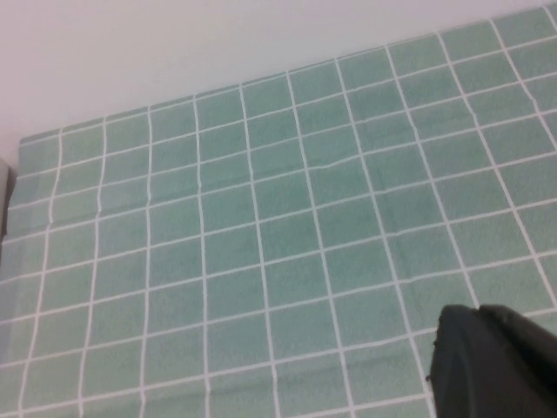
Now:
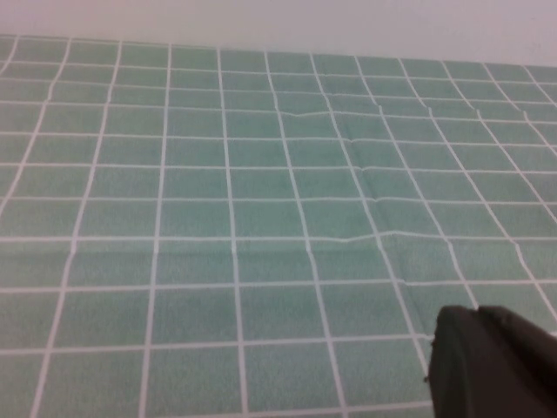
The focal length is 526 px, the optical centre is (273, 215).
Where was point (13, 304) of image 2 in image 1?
out of view
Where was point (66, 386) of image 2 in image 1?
out of view
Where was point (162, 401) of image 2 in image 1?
out of view
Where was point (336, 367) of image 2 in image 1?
out of view
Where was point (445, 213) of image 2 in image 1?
hidden
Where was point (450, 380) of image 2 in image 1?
on the gripper
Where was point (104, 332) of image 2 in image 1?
out of view
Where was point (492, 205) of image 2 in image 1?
hidden
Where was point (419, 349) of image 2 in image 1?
out of view
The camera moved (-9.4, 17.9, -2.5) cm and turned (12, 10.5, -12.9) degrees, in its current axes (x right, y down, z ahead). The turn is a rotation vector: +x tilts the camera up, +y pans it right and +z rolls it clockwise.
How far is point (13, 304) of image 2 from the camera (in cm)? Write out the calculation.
In image 1: out of view, so can't triangulate
Estimated depth: about 28.2 cm
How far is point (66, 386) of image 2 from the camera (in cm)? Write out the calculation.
In image 1: out of view, so can't triangulate
Estimated depth: about 24.8 cm
